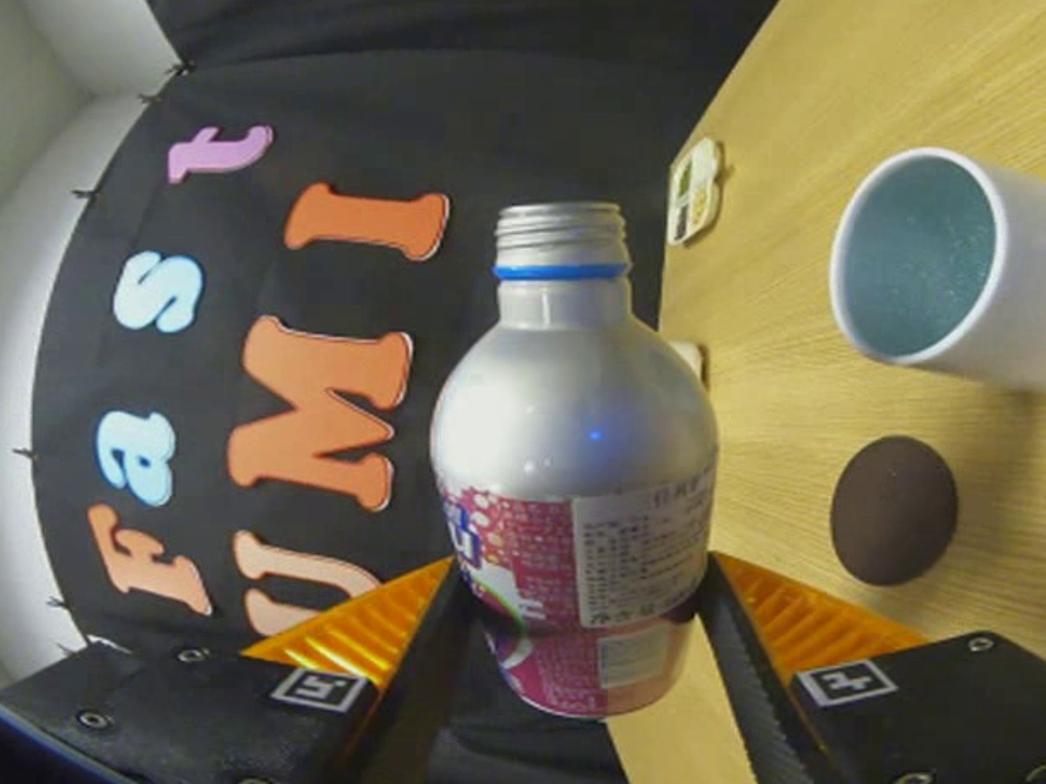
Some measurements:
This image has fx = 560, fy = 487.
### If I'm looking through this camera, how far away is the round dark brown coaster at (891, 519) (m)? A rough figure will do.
0.17 m

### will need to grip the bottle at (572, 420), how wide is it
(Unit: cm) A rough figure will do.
6 cm

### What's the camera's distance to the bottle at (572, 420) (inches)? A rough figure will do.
4 in

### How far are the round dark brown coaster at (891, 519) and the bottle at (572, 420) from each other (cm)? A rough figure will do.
15 cm

